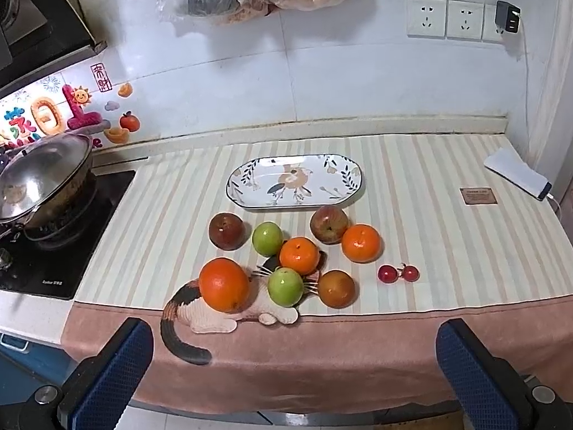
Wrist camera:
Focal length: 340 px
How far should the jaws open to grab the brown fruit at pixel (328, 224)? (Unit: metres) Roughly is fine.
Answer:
Probably around 0.06 metres.
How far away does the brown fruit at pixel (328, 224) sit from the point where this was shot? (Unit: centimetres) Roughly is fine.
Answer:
57 centimetres from the camera.
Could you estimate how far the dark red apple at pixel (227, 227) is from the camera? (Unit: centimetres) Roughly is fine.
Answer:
About 59 centimetres from the camera.
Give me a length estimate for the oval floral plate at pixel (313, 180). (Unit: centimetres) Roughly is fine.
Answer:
It measures roughly 28 centimetres.
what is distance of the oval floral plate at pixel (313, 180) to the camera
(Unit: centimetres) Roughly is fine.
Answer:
It's 71 centimetres away.
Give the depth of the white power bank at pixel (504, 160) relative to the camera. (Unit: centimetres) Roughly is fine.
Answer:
About 67 centimetres.
